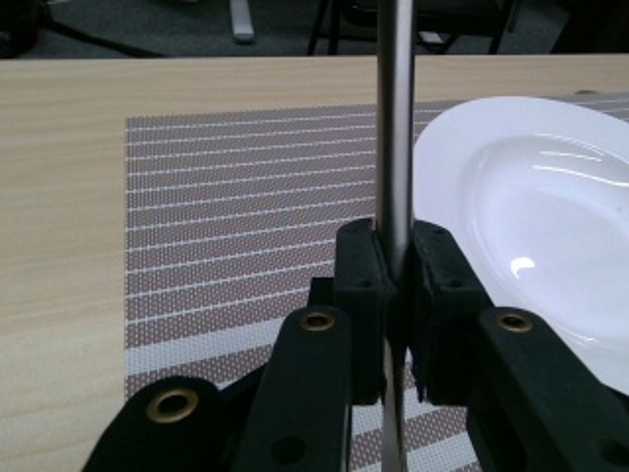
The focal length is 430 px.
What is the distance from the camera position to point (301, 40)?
1.603 m

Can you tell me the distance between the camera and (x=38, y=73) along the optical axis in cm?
28.5

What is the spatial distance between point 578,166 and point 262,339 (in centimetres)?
22.5

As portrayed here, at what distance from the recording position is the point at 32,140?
0.248 metres

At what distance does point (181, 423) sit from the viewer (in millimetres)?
56

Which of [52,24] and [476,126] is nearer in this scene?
[476,126]

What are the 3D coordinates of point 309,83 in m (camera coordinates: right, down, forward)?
(-0.003, -0.112, 0.314)

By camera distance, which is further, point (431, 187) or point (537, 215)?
point (537, 215)

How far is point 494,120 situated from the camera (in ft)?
0.835

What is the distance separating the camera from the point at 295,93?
30.4 centimetres

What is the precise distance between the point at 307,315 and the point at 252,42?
1640 mm

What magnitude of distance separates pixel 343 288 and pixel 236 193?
0.171 meters

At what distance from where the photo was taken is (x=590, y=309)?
0.665 ft

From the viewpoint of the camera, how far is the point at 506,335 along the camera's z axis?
0.065 m

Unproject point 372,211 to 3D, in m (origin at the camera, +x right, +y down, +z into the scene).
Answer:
(0.033, -0.014, 0.239)

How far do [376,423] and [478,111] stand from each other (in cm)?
19.1

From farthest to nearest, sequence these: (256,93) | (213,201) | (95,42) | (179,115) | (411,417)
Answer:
(95,42)
(256,93)
(179,115)
(213,201)
(411,417)
